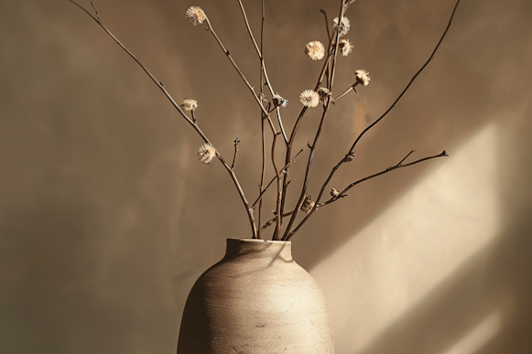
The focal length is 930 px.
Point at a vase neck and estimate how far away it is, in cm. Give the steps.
Position in the image: (258, 248)
Endpoints: (227, 246), (291, 249)
Span in pixels = √((291 − 227)² + (249 − 246)²) = 64 px
Actual span ≈ 6.6 cm
Depth = focal length × actual span ÷ span in pixels = 930 × 6.6 ÷ 64 = 95.9 cm
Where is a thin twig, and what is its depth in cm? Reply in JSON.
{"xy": [338, 23], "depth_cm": 93.6}
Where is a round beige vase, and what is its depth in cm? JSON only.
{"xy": [256, 342], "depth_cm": 89.1}
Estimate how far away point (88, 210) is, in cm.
123.8
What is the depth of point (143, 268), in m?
1.22
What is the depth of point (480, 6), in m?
1.22
